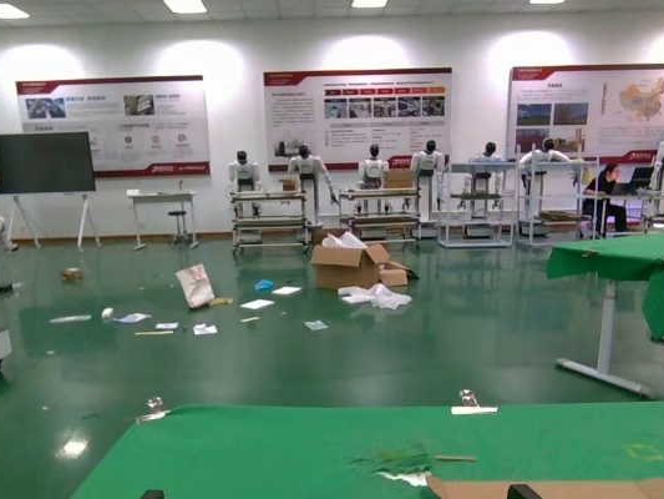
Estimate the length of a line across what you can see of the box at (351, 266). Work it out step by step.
True size ≈ 54.3 cm
Edge pixels: (315, 267), (378, 266)
Size in the image = sqrt((378 - 315)^2 + (267 - 266)^2) = 63 px
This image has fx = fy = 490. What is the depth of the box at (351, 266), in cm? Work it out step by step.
Depth = focal length * true size / size in the image = 490 * 54.3 / 63 = 422.3 cm
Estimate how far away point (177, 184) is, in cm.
614.0
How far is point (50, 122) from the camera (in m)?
5.88
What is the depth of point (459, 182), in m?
5.72
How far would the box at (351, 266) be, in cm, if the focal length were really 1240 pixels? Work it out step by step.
Depth = focal length * true size / size in the image = 1240 * 54.3 / 63 = 1068.8 cm
